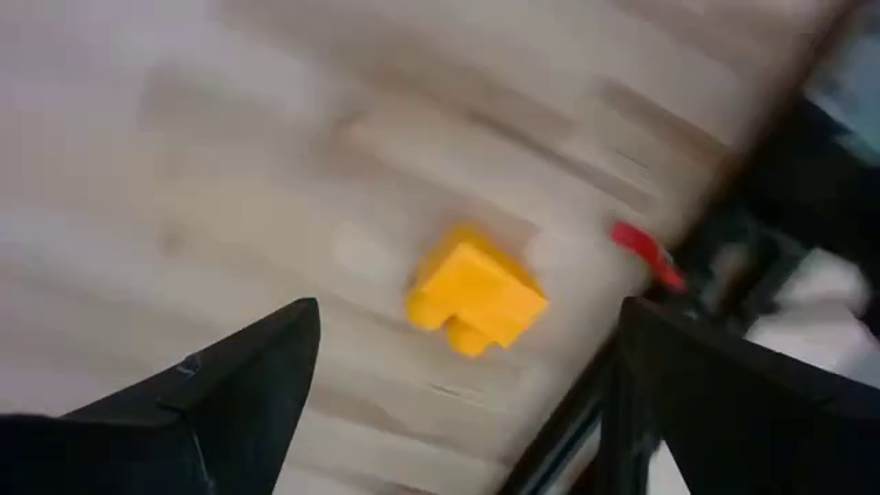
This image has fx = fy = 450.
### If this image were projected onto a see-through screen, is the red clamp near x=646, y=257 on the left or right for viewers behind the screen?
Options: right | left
left

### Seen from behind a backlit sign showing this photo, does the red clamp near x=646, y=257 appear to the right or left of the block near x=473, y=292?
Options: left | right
left

